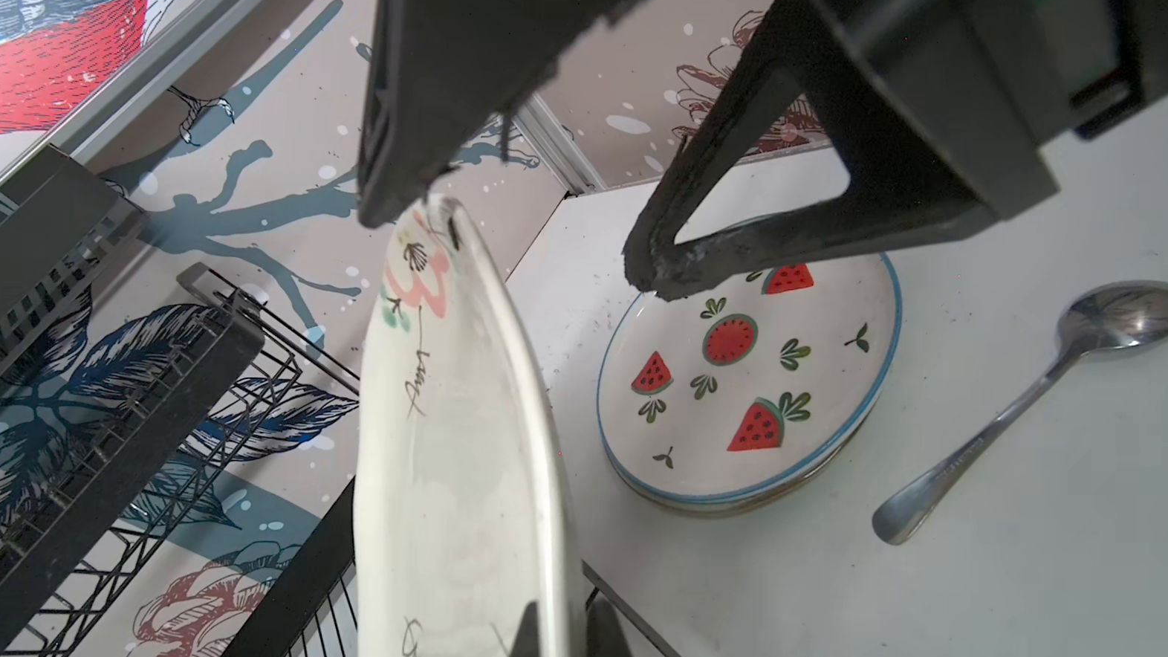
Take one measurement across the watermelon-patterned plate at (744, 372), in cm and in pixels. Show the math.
Real size: about 18.8 cm
Edges: (599, 420), (890, 362)
Size in the image = sqrt((890 - 599)^2 + (420 - 362)^2) = 297 px
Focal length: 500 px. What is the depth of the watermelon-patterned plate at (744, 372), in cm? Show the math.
Depth = focal length * real size / size in the image = 500 * 18.8 / 297 = 31.6 cm
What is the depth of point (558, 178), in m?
0.786
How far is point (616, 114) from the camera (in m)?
0.642
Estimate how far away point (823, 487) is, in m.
0.270
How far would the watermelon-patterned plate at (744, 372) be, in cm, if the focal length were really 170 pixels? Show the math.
Depth = focal length * real size / size in the image = 170 * 18.8 / 297 = 10.8 cm
